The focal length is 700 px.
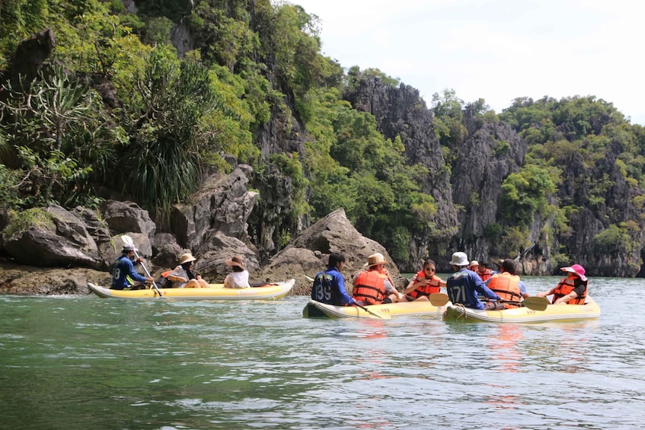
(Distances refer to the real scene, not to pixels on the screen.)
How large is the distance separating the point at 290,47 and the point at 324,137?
370 inches

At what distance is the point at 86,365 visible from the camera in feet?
20.8

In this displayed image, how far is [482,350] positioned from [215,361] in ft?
10.3

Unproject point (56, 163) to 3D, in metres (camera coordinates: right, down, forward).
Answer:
(-6.51, -1.27, 17.06)

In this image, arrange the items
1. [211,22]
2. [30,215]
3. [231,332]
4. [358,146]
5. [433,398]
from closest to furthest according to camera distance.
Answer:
[433,398] → [231,332] → [30,215] → [211,22] → [358,146]

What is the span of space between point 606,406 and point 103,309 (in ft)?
29.5

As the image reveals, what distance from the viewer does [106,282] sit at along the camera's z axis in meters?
15.7

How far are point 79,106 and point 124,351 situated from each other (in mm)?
12588

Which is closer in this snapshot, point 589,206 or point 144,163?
point 144,163

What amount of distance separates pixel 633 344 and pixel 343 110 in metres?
44.5

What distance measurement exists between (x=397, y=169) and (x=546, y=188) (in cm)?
1657

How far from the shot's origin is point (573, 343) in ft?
29.5

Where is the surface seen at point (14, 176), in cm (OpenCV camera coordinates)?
(-715, -90, 1619)

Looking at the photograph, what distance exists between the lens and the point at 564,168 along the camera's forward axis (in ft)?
235

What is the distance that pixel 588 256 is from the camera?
65125 millimetres

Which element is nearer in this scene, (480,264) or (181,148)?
(480,264)

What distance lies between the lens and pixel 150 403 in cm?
488

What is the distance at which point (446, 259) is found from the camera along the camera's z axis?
55.9 m

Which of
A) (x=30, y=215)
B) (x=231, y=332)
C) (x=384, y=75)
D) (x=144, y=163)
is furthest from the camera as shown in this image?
(x=384, y=75)

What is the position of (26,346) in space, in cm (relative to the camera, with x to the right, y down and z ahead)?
(-315, 140, 741)

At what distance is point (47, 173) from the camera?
17.0m

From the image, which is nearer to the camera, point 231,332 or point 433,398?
point 433,398

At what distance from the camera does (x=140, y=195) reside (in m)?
20.0
